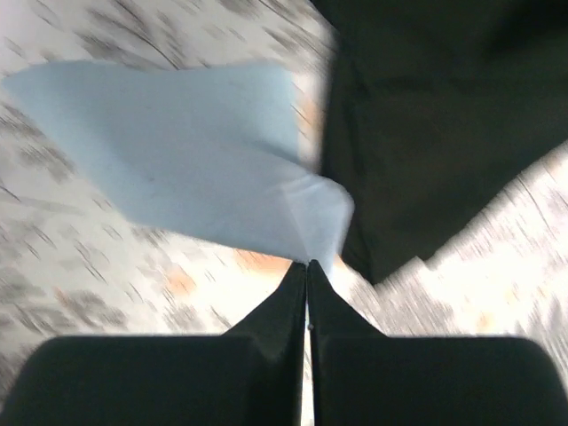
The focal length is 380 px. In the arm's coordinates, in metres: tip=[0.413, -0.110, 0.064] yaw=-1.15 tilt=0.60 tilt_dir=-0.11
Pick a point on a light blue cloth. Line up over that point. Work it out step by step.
Light blue cloth: at (179, 138)
Going straight down, the gripper lands at: (280, 225)
Error right in the picture ≈ -0.042 m
Error up in the picture ≈ 0.043 m
Picture right, in the arm's axes = (cos(yaw), sin(yaw)) = (cos(-1.15), sin(-1.15)) = (0.408, -0.913)
Picture up, in the arm's axes = (-sin(yaw), cos(yaw)) = (0.913, 0.408)
Move = error right × picture right + error up × picture up = -0.042 × (0.408, -0.913) + 0.043 × (0.913, 0.408) = (0.022, 0.056) m
Target = tip + move = (0.413, -0.110) + (0.022, 0.056) = (0.435, -0.054) m
Distance to move = √(0.022² + 0.056²) = 0.060 m
Lined up to begin with (within 0.02 m)? 0.060 ≥ 0.02, so no
